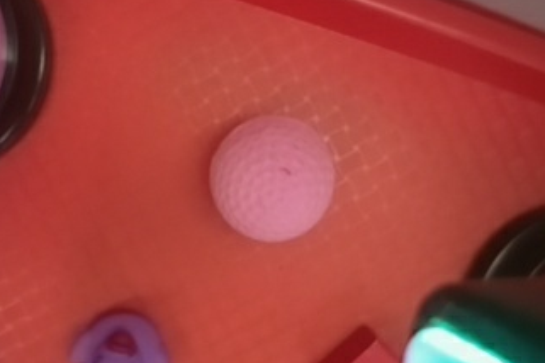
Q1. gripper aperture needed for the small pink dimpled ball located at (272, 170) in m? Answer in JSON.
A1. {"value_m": 0.042}

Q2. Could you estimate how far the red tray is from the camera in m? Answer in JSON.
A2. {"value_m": 0.211}

